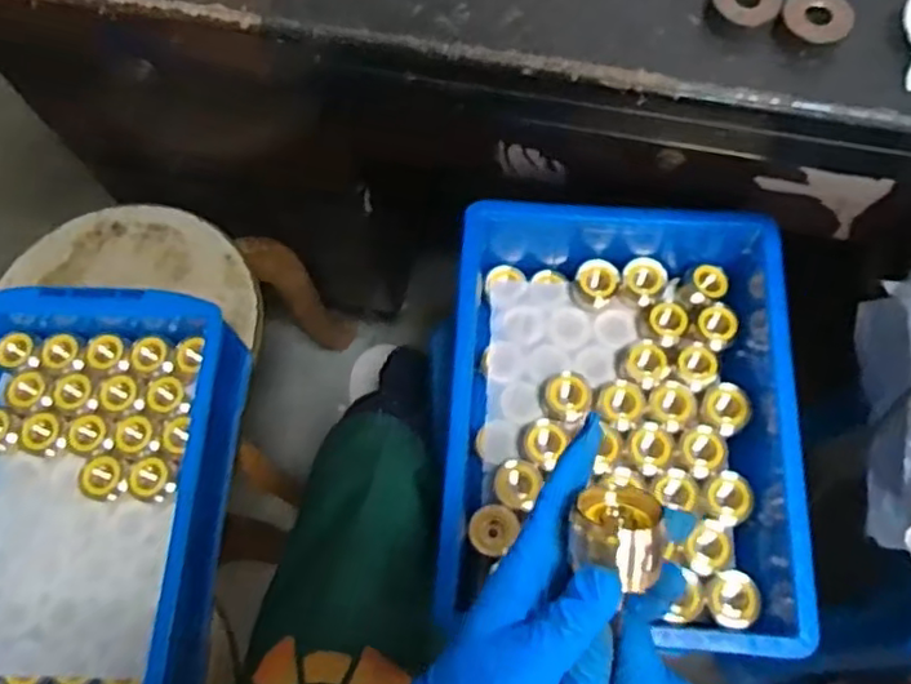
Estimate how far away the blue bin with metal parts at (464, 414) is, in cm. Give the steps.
Endpoints: (657, 209), (660, 644)
Actual span ≈ 36.2 cm
Apparent span = √((660 - 657)² + (644 - 209)²) = 435 px
Focal length ≈ 740 px
Depth = focal length × actual span / apparent span = 740 × 36.2 / 435 = 61.6 cm
